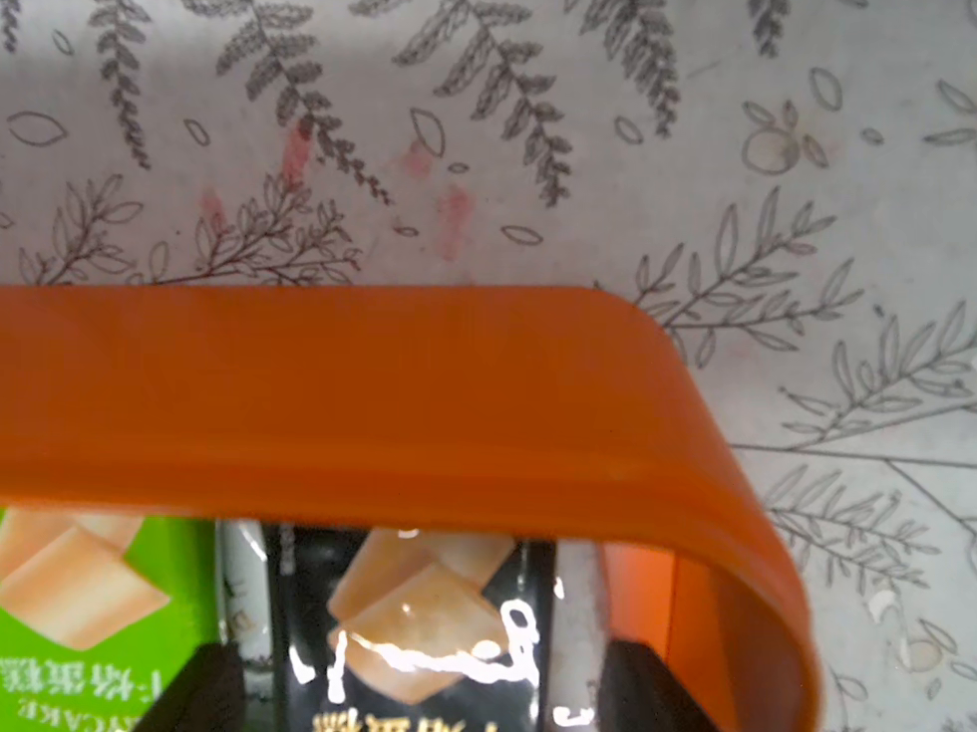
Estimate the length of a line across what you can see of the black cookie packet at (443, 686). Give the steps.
True span ≈ 4.1 cm
Opposite edges: (276, 678), (543, 692)
Span in the image = sqrt((543 - 276)^2 + (692 - 678)^2) = 267 px
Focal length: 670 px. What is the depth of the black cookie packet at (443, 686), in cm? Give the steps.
Depth = focal length * true span / span in the image = 670 * 4.1 / 267 = 10.3 cm
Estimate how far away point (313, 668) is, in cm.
10.4
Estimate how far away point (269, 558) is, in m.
0.102
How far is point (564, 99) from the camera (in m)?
0.106
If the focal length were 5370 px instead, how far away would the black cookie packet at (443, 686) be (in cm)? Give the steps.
Depth = focal length * true span / span in the image = 5370 * 4.1 / 267 = 82.5 cm
